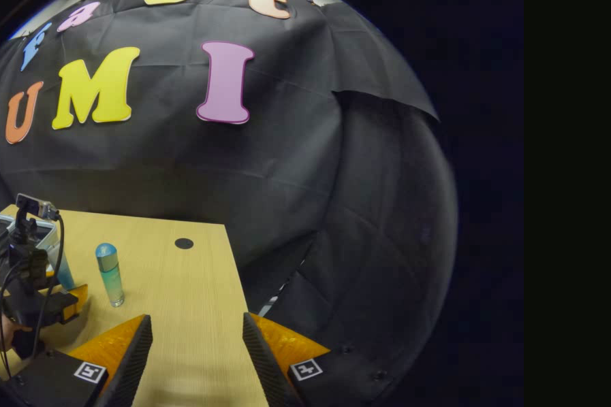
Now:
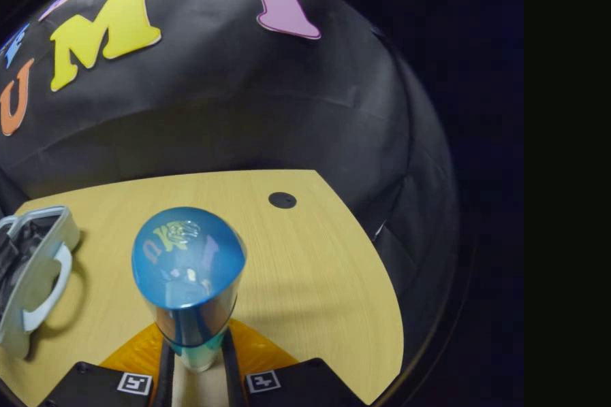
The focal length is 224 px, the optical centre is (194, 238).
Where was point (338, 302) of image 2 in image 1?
[191, 308]
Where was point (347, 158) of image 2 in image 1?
[256, 217]
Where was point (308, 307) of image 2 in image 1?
[170, 307]
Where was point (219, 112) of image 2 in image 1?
[161, 176]
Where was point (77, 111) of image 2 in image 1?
[65, 152]
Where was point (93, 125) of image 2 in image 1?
[74, 167]
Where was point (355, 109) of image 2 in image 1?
[270, 179]
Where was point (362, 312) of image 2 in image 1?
[207, 317]
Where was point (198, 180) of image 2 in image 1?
[135, 222]
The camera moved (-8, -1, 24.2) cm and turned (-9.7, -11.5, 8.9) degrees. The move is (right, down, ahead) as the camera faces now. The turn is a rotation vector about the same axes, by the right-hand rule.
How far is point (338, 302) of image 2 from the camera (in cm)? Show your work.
Match in image 1: (191, 308)
Lens distortion: too large to triangulate
Estimated depth ≈ 23.8 cm
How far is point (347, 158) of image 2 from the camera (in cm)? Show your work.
Match in image 1: (256, 217)
Lens distortion: too large to triangulate
Estimated depth ≈ 51.8 cm
